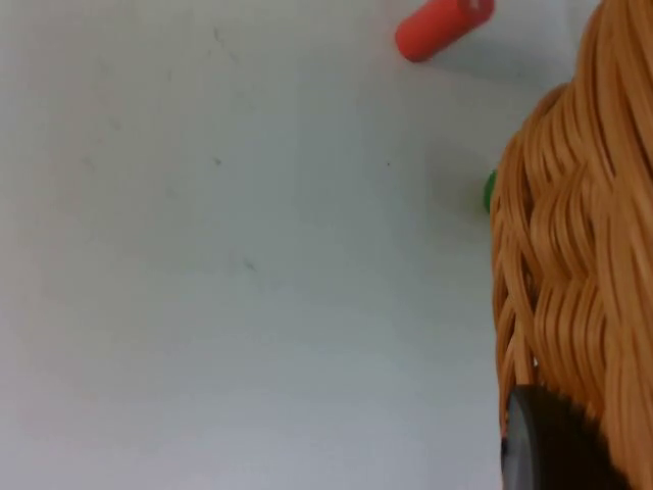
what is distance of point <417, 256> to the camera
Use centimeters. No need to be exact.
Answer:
39 centimeters or so.
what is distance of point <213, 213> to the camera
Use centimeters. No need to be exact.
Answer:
34 centimeters or so.
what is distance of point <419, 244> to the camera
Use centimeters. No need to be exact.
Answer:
39 centimeters or so.
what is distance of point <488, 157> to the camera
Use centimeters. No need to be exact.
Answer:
42 centimeters or so.
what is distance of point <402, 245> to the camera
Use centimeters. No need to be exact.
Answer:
39 centimeters or so.
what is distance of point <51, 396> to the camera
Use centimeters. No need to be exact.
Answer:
30 centimeters or so.
